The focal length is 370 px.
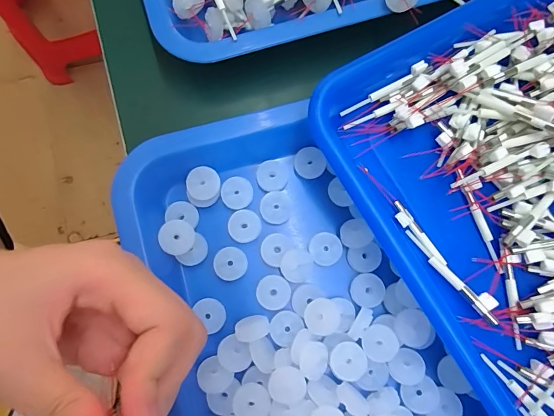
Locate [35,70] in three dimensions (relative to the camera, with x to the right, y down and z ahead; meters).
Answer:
(-0.695, -0.396, 1.073)

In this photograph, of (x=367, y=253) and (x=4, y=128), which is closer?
(x=367, y=253)

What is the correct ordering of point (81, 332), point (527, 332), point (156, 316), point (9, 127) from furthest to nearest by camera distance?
point (9, 127) → point (527, 332) → point (81, 332) → point (156, 316)

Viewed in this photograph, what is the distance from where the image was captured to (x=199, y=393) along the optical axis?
218mm

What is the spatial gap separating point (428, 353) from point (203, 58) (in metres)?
0.233

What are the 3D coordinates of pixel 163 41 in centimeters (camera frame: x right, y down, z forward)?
(-7.3, -10.7, 24.0)

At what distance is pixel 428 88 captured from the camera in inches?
8.77

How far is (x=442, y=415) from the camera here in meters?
0.219

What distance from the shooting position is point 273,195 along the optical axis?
245 mm

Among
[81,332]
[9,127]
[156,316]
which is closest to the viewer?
[156,316]

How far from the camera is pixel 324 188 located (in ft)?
0.820

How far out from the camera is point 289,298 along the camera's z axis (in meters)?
0.235

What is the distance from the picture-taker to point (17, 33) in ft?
3.082

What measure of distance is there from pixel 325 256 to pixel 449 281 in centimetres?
7.2

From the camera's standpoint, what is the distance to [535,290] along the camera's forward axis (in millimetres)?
205

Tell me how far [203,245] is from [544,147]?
0.205 metres

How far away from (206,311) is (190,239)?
4.5 cm

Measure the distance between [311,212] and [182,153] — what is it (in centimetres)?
9.2

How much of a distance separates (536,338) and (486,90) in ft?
0.455

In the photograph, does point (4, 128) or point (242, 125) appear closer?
point (242, 125)

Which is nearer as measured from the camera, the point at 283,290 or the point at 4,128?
the point at 283,290

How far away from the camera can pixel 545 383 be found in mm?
195

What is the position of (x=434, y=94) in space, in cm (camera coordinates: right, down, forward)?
(9.4, -6.8, 22.3)
